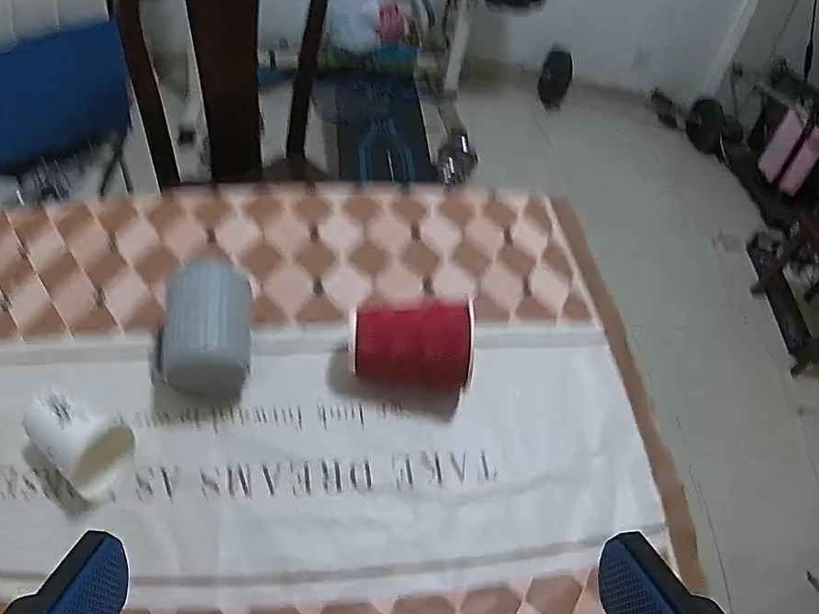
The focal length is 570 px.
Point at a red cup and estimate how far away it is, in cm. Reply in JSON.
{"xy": [414, 344], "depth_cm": 47.8}
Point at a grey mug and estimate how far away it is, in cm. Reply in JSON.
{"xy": [208, 329], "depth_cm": 45.2}
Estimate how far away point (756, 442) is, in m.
1.38
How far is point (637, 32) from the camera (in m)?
2.02
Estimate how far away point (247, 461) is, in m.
0.47
